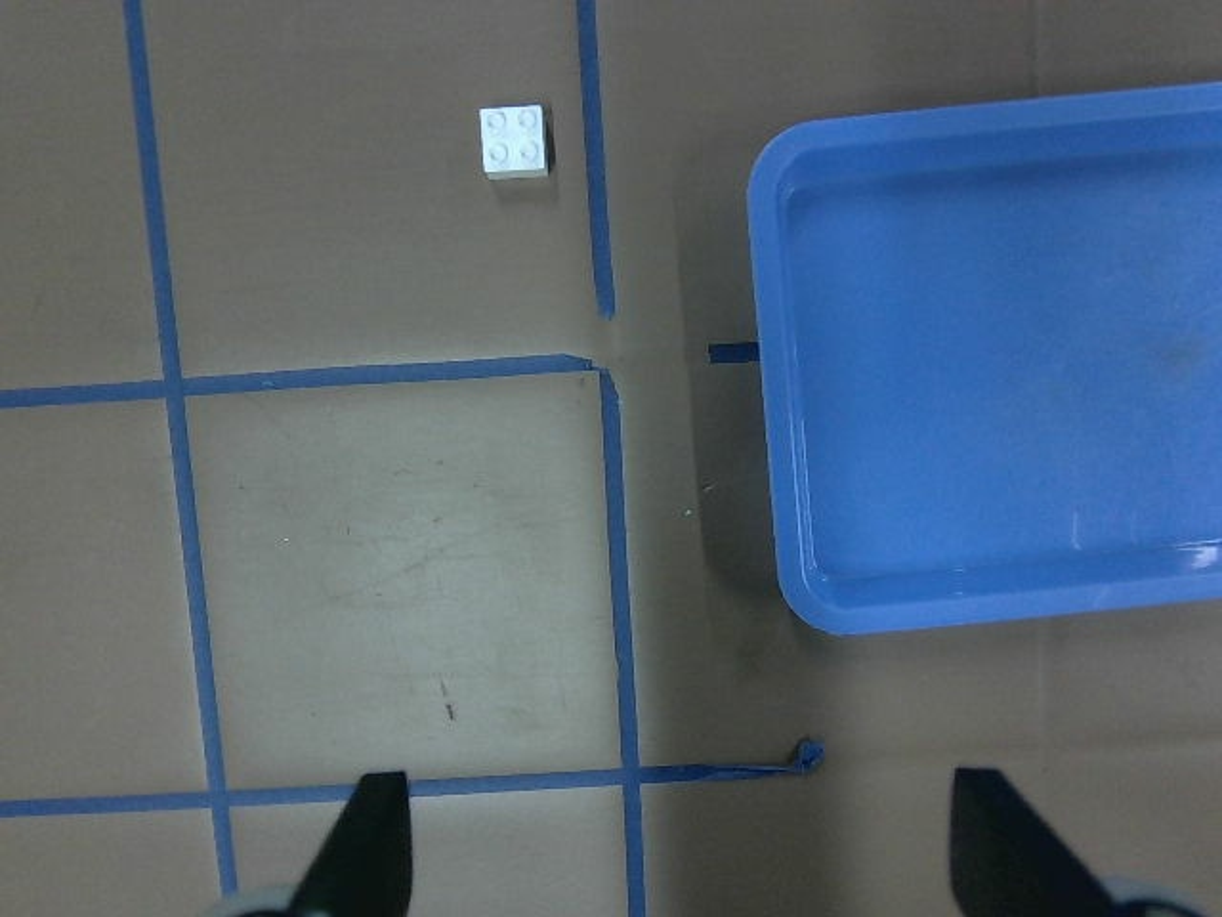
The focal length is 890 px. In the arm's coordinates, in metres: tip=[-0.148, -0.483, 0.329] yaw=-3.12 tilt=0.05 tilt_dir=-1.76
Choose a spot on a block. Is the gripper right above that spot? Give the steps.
Block: at (514, 138)
Spot straight below the gripper: (637, 524)
Error right in the image ~ -0.060 m
Error up in the image ~ 0.207 m
Image right, in the arm's axes = (cos(yaw), sin(yaw)) = (cos(-3.12), sin(-3.12)) = (-1.000, -0.022)
Image up, in the arm's axes = (-sin(yaw), cos(yaw)) = (0.022, -1.000)
Move = error right * image right + error up * image up = -0.060 * (-1.000, -0.022) + 0.207 * (0.022, -1.000) = (0.065, -0.206) m
Target = tip + move = (-0.148, -0.483) + (0.065, -0.206) = (-0.083, -0.689) m
Distance to move = sqrt(0.065**2 + (-0.206)**2) = 0.216 m
Lined up (within 0.02 m)? 0.216 >= 0.02, so no
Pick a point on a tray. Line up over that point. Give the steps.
Tray: at (993, 362)
Spot straight below the gripper: (637, 524)
Error right in the image ~ 0.199 m
Error up in the image ~ 0.087 m
Image right, in the arm's axes = (cos(yaw), sin(yaw)) = (cos(-3.12), sin(-3.12)) = (-1.000, -0.022)
Image up, in the arm's axes = (-sin(yaw), cos(yaw)) = (0.022, -1.000)
Move = error right * image right + error up * image up = 0.199 * (-1.000, -0.022) + 0.087 * (0.022, -1.000) = (-0.197, -0.091) m
Target = tip + move = (-0.148, -0.483) + (-0.197, -0.091) = (-0.345, -0.574) m
Distance to move = sqrt((-0.197)**2 + (-0.091)**2) = 0.217 m
Lined up before moving (within 0.02 m)? 0.217 >= 0.02, so no
